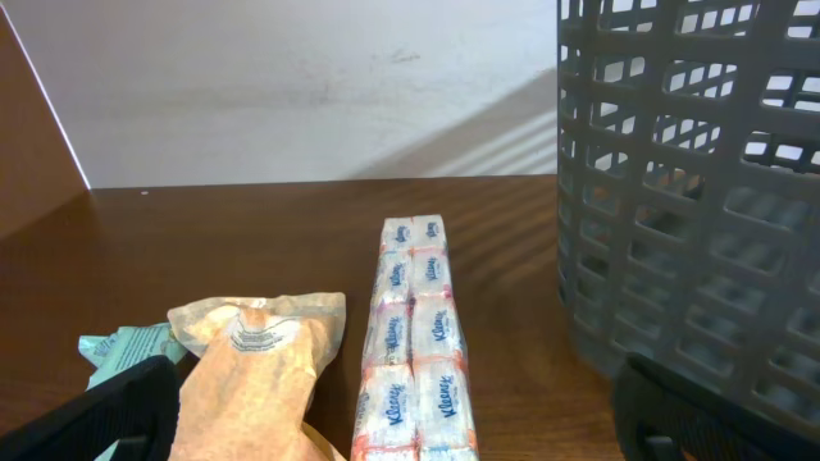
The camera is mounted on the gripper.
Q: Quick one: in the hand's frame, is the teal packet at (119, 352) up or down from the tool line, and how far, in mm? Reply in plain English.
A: The gripper's vertical error to the teal packet at (119, 352), expressed in its own frame, is 132 mm down.
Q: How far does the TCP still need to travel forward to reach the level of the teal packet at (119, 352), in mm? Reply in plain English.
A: Along the gripper's pointing direction, the teal packet at (119, 352) lies ahead of the fingertips by 152 mm.
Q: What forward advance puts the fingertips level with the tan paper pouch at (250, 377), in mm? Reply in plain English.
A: The approach-axis offset between the TCP and the tan paper pouch at (250, 377) is 142 mm.
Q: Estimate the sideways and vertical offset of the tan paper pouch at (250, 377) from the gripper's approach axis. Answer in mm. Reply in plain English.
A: Aligning the claw with the tan paper pouch at (250, 377) in the gripper frame takes 111 mm left and 145 mm down.
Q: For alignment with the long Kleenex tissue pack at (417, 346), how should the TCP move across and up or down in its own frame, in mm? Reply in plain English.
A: The alignment correction needed for the long Kleenex tissue pack at (417, 346) in the tool frame is 4 mm right and 95 mm down.
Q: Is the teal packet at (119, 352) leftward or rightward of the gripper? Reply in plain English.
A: For alignment with the teal packet at (119, 352), the direction of travel is left.
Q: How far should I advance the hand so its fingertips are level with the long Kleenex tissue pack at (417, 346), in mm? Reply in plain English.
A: The approach depth from the fingertips to the long Kleenex tissue pack at (417, 346) is about 119 mm.
